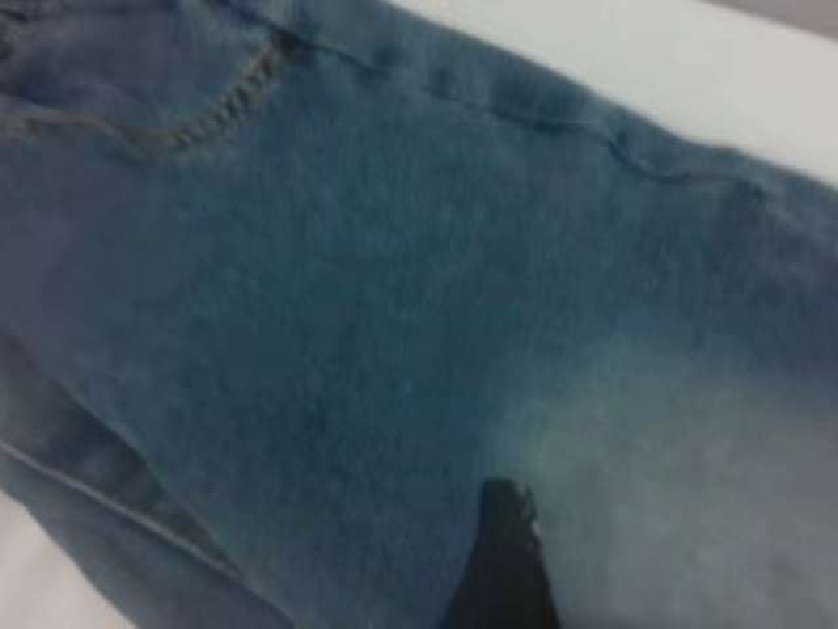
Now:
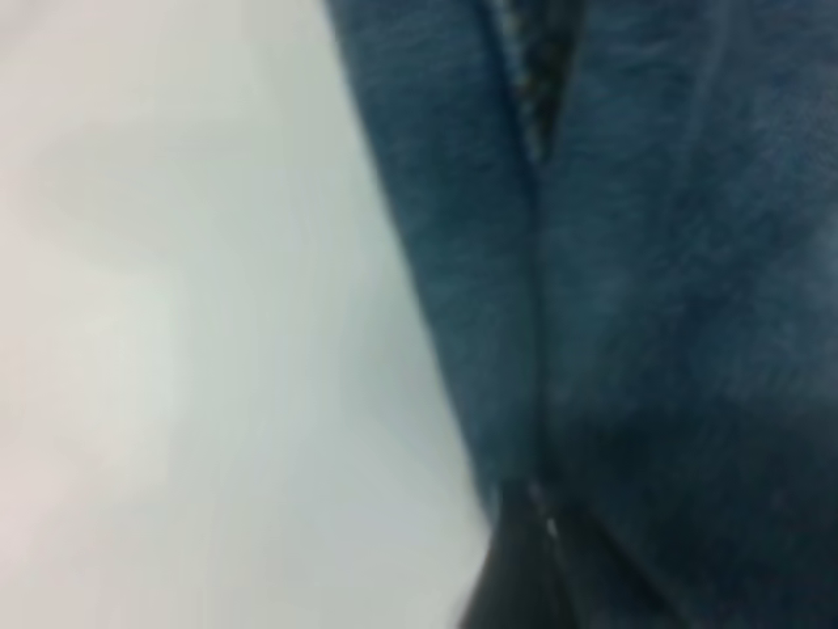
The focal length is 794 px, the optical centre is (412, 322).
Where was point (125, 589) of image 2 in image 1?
out of view
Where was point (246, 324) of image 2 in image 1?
out of view
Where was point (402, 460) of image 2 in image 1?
out of view
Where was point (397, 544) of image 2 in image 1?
out of view
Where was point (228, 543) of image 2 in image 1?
out of view
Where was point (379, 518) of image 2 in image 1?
out of view
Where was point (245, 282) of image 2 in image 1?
out of view
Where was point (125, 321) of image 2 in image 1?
out of view
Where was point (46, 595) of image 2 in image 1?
out of view
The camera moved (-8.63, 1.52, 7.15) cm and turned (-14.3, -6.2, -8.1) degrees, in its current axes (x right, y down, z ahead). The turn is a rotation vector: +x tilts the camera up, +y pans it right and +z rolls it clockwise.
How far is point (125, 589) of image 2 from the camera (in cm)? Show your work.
In image 1: out of view, so can't triangulate
Estimated depth ≈ 17.0 cm
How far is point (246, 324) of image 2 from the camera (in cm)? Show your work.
In image 1: out of view, so can't triangulate
Estimated depth ≈ 17.8 cm
